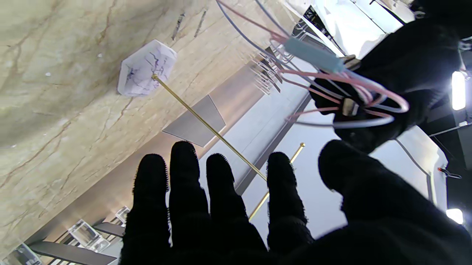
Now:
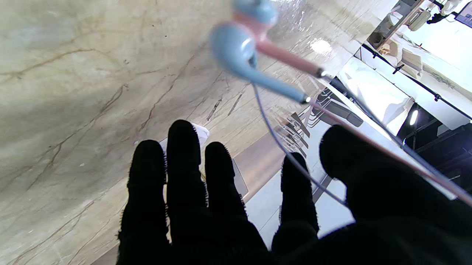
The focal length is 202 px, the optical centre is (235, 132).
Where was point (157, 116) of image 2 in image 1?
[116, 25]
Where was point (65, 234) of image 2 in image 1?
[50, 154]
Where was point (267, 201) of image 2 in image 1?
[244, 133]
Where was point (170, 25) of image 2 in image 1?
out of view
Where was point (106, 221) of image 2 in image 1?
[89, 147]
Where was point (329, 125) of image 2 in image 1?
[303, 61]
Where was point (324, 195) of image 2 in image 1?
[297, 127]
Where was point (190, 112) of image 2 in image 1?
[152, 26]
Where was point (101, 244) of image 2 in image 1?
[89, 172]
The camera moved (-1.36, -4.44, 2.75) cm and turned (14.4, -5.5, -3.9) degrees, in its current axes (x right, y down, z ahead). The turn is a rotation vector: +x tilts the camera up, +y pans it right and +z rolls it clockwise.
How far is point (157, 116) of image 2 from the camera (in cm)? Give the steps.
Same point in image 1: (116, 25)
Lens distortion: small
With the camera's turn undone = (116, 25) rotated by (-14.4, 5.5, 3.9) degrees = (155, 81)
Parallax in y = 81 − 116 = -35 px
Pixels from centre = 81 − 132 = -51 px
Depth = (focal length × move down − pixels from centre × move ahead) ÷ parallax = (202 × (-4.44) − (-51) × 2.75) ÷ (-35) = (-896.88 − (-140.25)) ÷ (-35) = -756.63 ÷ (-35) = 21.6 cm
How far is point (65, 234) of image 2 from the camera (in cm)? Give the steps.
Same point in image 1: (50, 154)
Lens distortion: small
With the camera's turn undone = (50, 154) rotated by (-14.4, 5.5, 3.9) degrees = (72, 192)
Parallax in y = 192 − 234 = -42 px
Pixels from centre = 192 − 132 = 60 px
Depth = (focal length × move down − pixels from centre × move ahead) ÷ parallax = (202 × (-4.44) − 60 × 2.75) ÷ (-42) = (-896.88 − 165) ÷ (-42) = -1061.88 ÷ (-42) = 25.3 cm
